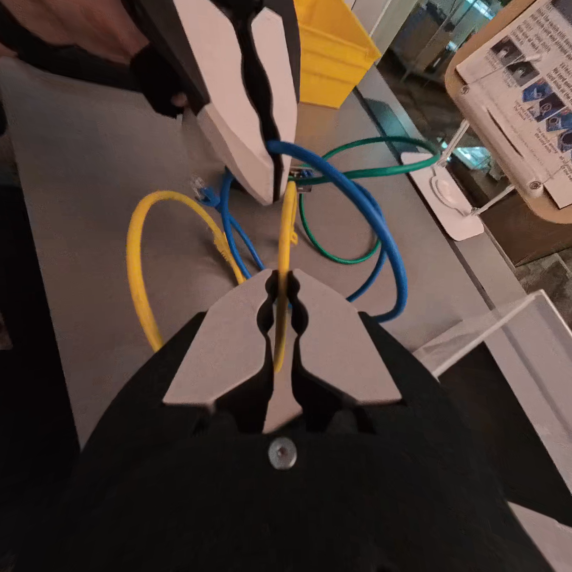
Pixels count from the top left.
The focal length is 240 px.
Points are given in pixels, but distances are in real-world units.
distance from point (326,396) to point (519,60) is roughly 57.9 centimetres
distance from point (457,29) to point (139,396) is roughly 489.0 centimetres
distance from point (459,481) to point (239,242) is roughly 25.6 centimetres
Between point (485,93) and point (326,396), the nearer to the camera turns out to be point (326,396).
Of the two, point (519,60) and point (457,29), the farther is point (457,29).
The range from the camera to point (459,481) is 4.9 centimetres.
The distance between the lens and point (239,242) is 27.3 centimetres.
